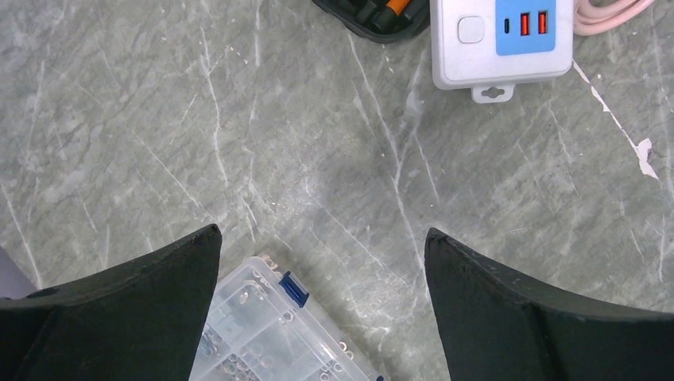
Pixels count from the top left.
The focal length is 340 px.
side-to-side offset of the white power strip seen at (x=501, y=39) from fingertips
Answer:
104 millimeters to the right.
How far does the white power strip seen at (x=501, y=39) lie from the point of view of this shot?
Answer:
Around 203 millimeters.
